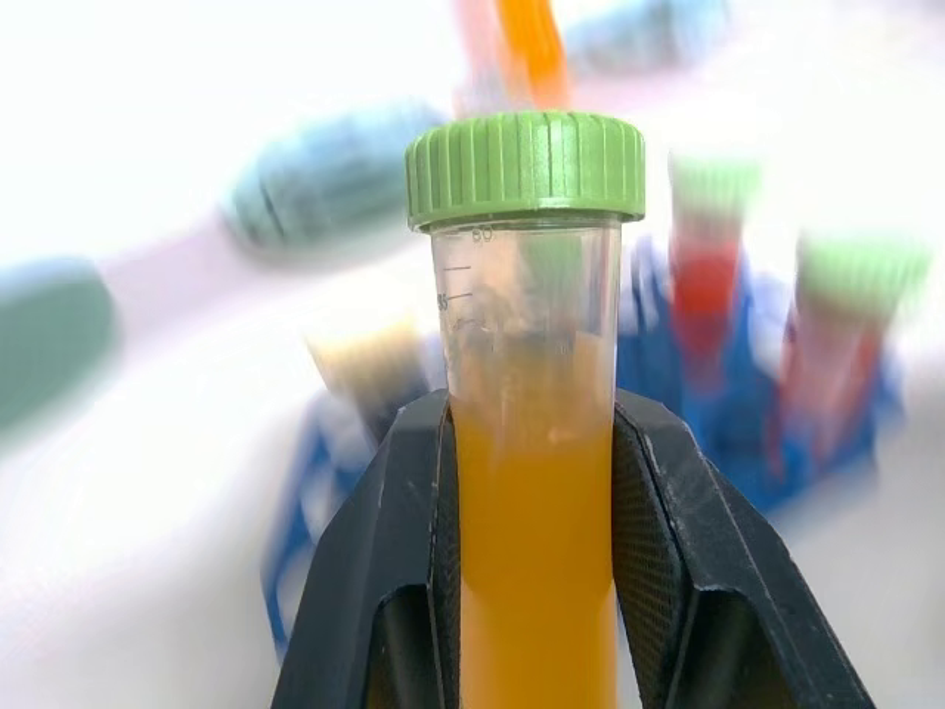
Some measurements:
**Find the true width of the pale green cap at (x=529, y=161). Use cm.**
Approximately 1.2cm

**real length of the pale green cap at (x=529, y=161) (cm)?**
Approximately 3.1cm

